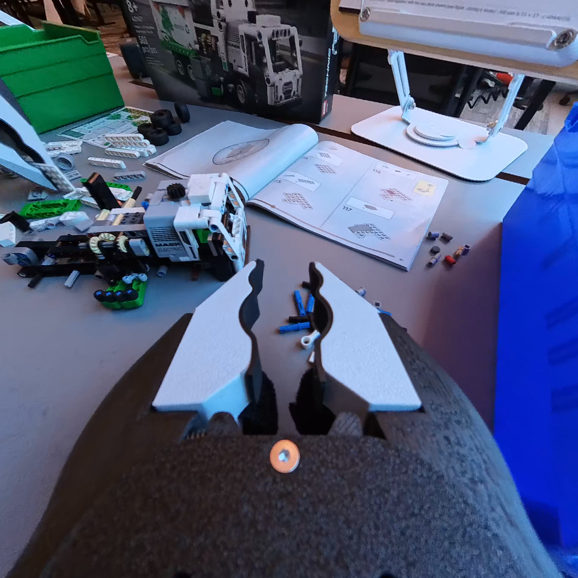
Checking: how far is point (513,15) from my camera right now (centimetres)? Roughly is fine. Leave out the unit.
22
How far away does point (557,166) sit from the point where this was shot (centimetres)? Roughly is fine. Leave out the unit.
19
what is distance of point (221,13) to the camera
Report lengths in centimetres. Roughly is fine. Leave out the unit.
36
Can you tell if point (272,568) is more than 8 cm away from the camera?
No.
